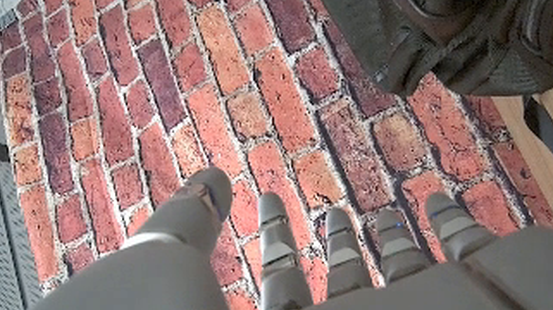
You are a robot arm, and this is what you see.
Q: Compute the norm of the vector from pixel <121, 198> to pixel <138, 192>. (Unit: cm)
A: ~3.7 centimeters
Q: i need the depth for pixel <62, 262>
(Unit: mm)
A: ~734 millimeters
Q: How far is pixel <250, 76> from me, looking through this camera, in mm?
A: ~707 millimeters
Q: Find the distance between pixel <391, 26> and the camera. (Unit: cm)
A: ~30.3 centimeters
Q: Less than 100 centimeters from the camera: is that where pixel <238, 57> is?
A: yes
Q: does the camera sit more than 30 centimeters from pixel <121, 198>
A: yes
